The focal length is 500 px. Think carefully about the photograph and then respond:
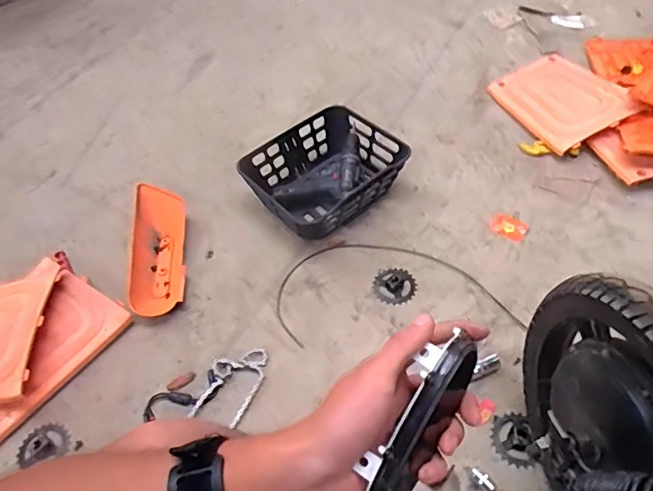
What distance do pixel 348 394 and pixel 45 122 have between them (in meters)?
1.521

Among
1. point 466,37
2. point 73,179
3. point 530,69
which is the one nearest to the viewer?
point 73,179

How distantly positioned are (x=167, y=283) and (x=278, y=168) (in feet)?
1.204

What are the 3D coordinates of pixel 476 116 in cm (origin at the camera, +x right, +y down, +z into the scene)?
(40.1, -34.5, 134.9)

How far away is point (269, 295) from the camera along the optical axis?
1.035 metres

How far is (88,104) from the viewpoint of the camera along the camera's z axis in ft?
5.011

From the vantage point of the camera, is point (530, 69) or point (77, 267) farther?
point (530, 69)

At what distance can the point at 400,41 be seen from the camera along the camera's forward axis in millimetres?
1595

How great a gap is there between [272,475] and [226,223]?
2.974 feet

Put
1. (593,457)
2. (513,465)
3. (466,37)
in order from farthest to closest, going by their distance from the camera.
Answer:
(466,37), (513,465), (593,457)

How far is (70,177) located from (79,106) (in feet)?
1.191

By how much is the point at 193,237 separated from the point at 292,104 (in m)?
0.538

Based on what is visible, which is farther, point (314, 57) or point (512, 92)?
point (314, 57)

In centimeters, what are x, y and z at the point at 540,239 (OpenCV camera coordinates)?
(45.9, -1.4, 107.9)

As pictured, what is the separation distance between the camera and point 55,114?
152.4 centimetres

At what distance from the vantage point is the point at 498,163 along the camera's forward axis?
1227 millimetres

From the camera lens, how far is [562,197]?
114.0cm

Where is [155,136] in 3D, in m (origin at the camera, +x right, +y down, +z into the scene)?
(-0.481, -0.308, 1.427)

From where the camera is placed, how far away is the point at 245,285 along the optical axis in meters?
1.055

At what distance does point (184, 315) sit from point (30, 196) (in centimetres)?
60.4

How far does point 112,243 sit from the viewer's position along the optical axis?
115.2cm

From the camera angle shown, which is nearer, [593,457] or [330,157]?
[593,457]

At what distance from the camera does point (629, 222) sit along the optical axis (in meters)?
1.075
